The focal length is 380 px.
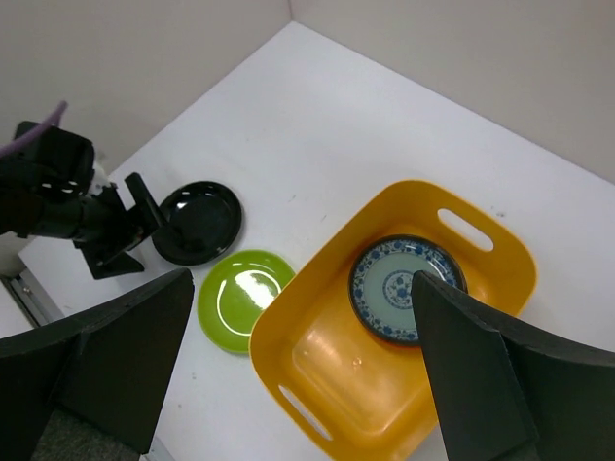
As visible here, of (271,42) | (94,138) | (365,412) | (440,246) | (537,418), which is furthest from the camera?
(271,42)

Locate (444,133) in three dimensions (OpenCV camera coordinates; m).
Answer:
(0.231, -0.163, 0.637)

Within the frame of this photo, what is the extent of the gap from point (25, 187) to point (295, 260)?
34.0 cm

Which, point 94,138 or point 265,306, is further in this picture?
point 94,138

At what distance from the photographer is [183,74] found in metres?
0.694

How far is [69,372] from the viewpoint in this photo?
0.253ft

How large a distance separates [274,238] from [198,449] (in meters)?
0.303

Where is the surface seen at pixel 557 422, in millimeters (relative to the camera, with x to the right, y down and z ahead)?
(40, 31, 59)

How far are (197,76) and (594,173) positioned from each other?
693mm

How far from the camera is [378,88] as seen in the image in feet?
2.292

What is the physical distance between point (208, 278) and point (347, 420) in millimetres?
276

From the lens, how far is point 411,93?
683 mm

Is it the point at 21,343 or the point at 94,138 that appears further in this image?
the point at 94,138

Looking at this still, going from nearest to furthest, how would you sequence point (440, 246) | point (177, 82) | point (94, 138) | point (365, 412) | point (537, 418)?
point (537, 418) → point (365, 412) → point (440, 246) → point (94, 138) → point (177, 82)

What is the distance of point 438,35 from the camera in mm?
583

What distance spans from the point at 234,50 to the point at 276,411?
0.648 m

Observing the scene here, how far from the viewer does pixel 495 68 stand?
1.821 feet

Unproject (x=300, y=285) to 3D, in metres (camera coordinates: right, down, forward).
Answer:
(-0.009, 0.067, 0.464)

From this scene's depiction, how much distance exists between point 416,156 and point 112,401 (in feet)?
1.977

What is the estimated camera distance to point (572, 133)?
21.36 inches

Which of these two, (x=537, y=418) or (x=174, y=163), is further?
(x=174, y=163)

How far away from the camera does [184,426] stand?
1.647 ft

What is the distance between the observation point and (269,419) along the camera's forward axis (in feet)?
1.609
